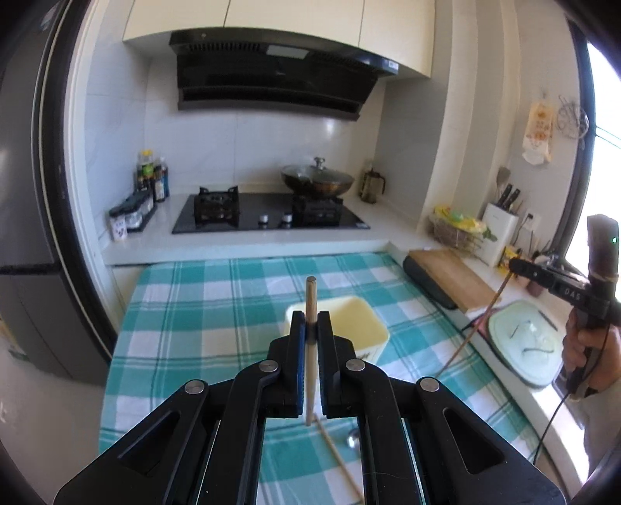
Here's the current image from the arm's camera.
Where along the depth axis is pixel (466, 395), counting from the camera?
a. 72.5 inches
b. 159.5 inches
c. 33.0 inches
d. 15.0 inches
d
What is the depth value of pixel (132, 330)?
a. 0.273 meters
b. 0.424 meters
b
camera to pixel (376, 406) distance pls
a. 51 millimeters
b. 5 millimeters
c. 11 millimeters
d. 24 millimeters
a
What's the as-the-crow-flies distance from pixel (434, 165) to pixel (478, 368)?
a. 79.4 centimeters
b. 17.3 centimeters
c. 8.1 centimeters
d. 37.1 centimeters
a
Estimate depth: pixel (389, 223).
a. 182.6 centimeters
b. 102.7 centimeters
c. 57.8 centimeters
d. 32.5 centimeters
b
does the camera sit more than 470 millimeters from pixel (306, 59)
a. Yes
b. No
a
